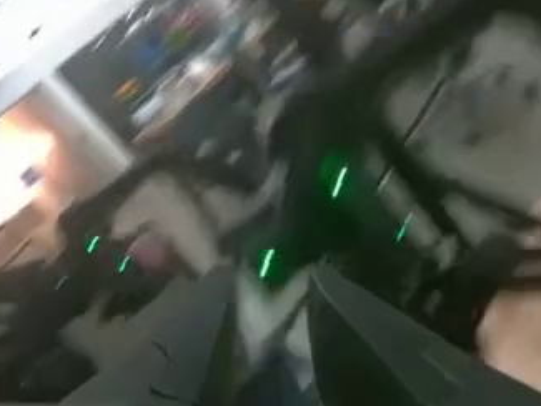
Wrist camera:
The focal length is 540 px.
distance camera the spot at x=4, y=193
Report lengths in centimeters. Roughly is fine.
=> 391
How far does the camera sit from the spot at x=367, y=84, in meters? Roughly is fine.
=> 0.43
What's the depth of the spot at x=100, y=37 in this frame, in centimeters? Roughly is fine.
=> 394
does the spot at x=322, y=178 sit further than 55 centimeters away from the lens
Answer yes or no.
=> No
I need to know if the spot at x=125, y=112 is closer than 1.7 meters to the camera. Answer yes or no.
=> No
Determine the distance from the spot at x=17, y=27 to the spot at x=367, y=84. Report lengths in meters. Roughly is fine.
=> 3.99
